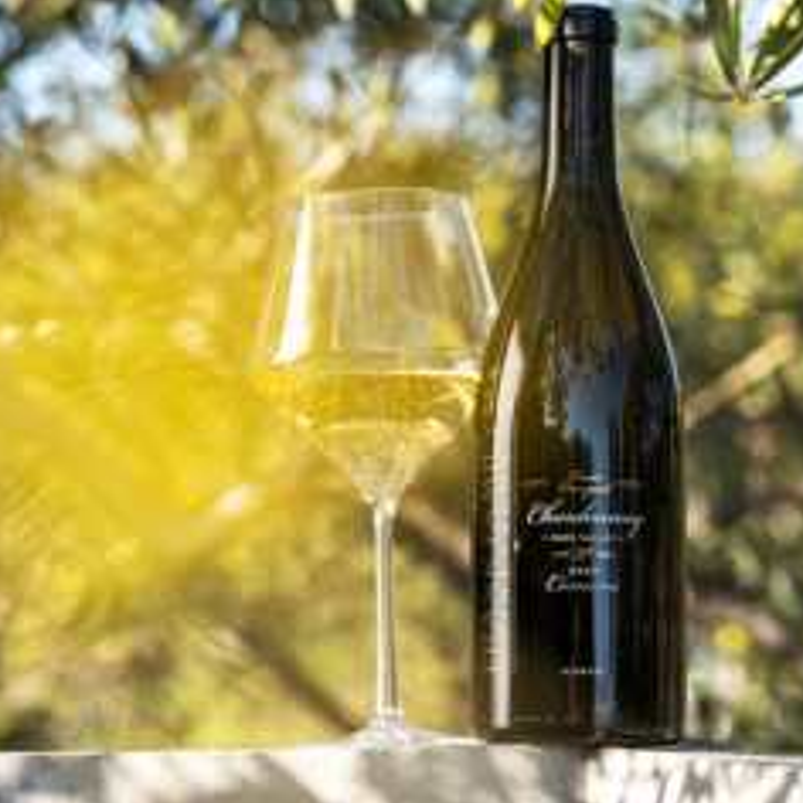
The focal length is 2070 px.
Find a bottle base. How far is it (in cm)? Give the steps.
Position in the image: (586, 736)
Edges: (474, 733), (682, 740)
Size in pixels = √((682 - 474)² + (740 - 733)²) = 208 px
Actual size ≈ 8.2 cm
Depth = focal length · actual size / size in pixels = 2070 · 8.2 / 208 = 81.6 cm
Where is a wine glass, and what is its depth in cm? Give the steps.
Position in the image: (375, 362)
Edges: (375, 192), (382, 743)
Size in pixels = √((382 - 375)² + (743 - 192)²) = 551 px
Actual size ≈ 23.6 cm
Depth = focal length · actual size / size in pixels = 2070 · 23.6 / 551 = 88.7 cm
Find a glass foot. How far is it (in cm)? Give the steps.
Position in the image: (389, 736)
Edges: (301, 746), (471, 740)
Size in pixels = √((471 - 301)² + (746 - 740)²) = 170 px
Actual size ≈ 7.1 cm
Depth = focal length · actual size / size in pixels = 2070 · 7.1 / 170 = 86.5 cm
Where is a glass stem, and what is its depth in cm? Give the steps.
Position in the image: (386, 614)
Edges: (382, 501), (389, 716)
Size in pixels = √((389 - 382)² + (716 - 501)²) = 215 px
Actual size ≈ 9.1 cm
Depth = focal length · actual size / size in pixels = 2070 · 9.1 / 215 = 87.6 cm
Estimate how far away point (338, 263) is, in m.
0.890
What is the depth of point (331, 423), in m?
0.883
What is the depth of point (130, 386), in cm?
121.9
